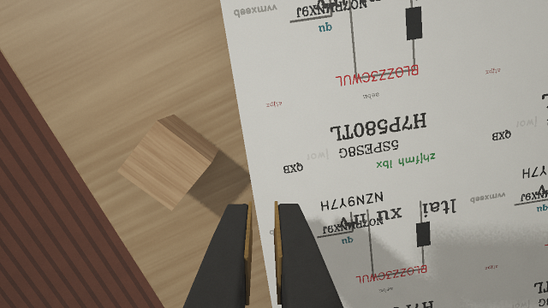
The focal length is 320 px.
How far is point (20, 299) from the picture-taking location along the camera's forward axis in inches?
37.39

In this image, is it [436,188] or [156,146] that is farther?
[436,188]

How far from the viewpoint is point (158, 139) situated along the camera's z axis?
0.125 metres

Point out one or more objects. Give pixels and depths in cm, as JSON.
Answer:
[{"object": "book", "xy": [402, 143], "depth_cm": 14.8}, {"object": "cube", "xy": [169, 161], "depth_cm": 12.7}]

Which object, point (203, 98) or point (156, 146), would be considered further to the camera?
point (203, 98)

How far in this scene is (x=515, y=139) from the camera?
151 mm

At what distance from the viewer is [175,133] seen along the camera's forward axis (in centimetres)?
12.7

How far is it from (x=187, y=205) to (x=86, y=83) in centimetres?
7.4

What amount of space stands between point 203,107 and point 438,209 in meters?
0.125

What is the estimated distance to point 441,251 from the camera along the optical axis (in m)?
0.161

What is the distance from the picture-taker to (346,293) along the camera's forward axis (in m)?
0.163

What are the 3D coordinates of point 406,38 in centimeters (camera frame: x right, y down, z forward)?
(5.8, -5.1, 13.7)

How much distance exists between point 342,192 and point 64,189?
0.967 metres

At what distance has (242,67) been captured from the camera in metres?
0.136

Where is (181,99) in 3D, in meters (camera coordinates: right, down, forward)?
(-0.044, -0.025, 0.148)

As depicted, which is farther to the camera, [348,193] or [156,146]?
[348,193]

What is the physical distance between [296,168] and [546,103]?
0.121m

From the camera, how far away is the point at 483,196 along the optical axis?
0.512ft
